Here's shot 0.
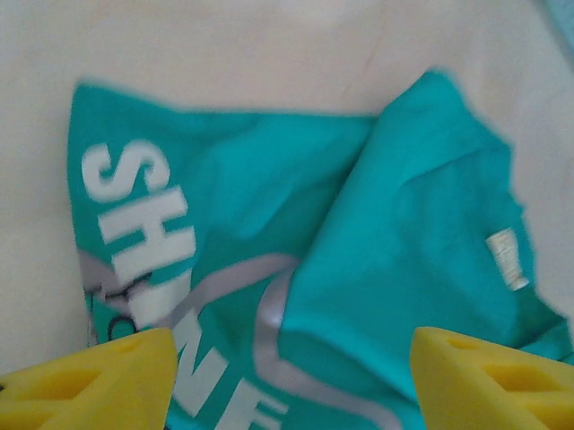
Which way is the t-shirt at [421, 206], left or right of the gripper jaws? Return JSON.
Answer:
{"value": "right"}
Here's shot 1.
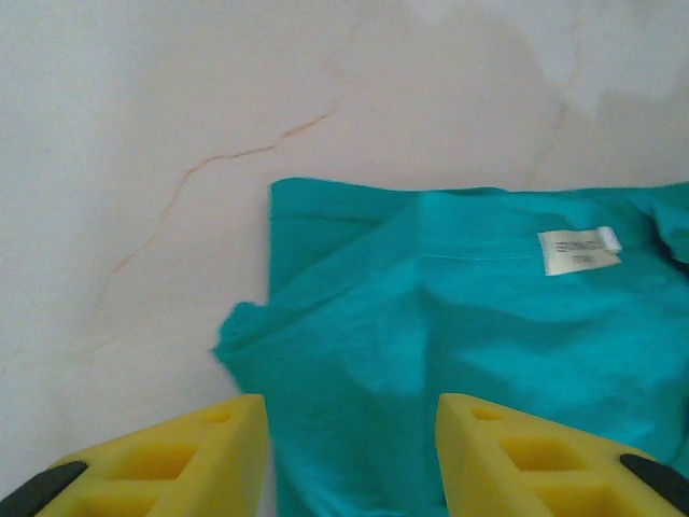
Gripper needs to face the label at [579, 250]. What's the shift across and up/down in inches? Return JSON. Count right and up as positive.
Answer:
{"right_in": 3.4, "up_in": 0.2}
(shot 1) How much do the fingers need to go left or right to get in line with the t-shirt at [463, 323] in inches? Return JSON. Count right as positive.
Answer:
{"right_in": 1.6}
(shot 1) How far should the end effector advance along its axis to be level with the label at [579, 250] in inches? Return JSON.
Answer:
{"value_in": 3.0}
